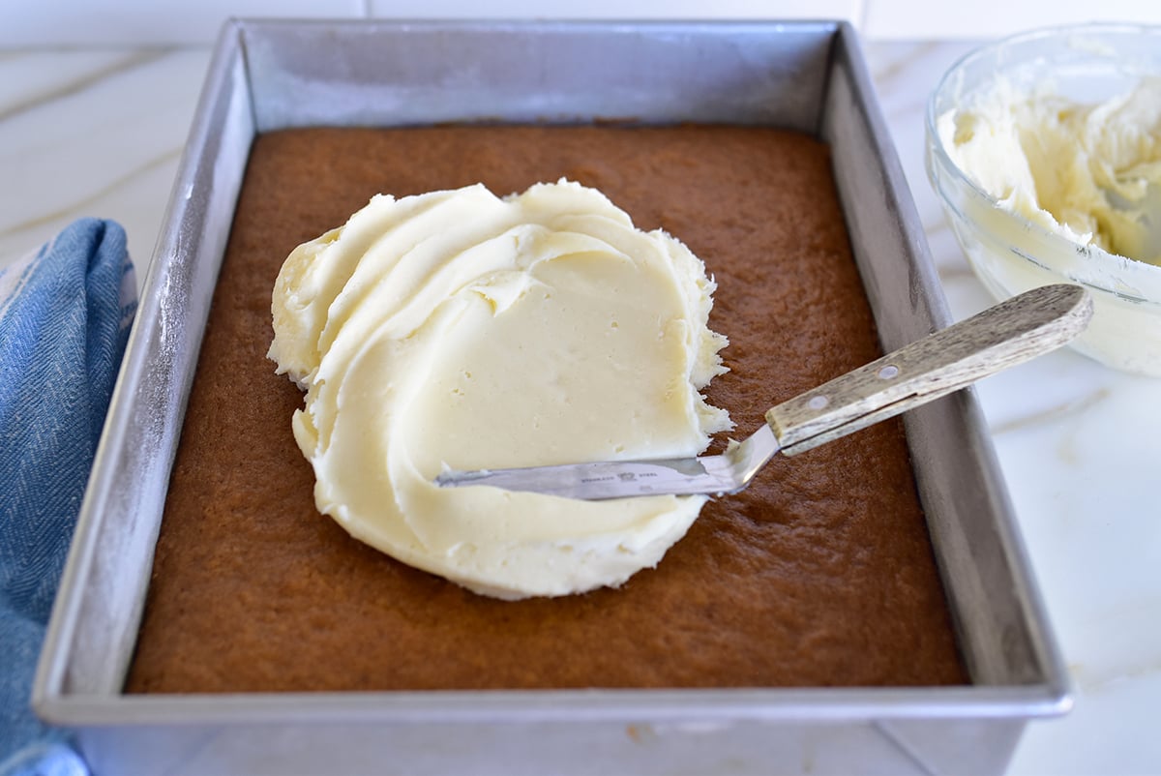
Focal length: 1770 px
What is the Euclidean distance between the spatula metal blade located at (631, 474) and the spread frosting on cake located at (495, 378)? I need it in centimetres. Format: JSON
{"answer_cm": 5.9}
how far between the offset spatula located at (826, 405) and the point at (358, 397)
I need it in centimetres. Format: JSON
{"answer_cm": 14.5}
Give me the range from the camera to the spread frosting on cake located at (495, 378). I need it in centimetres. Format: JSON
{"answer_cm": 56.5}
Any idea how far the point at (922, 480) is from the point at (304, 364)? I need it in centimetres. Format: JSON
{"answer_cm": 20.1}
